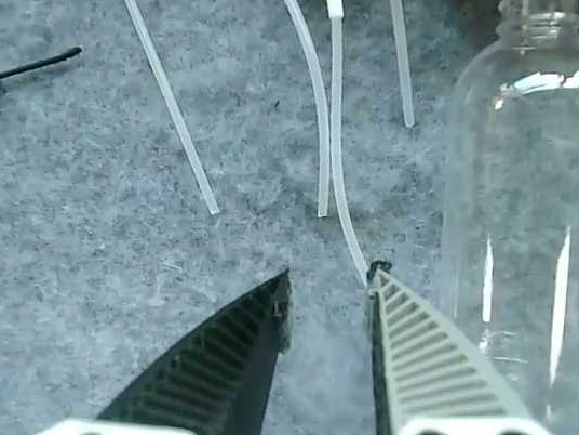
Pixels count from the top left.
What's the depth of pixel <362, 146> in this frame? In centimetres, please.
15.1 centimeters

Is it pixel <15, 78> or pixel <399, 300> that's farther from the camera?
pixel <15, 78>

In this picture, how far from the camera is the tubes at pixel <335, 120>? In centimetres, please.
15.1 centimeters

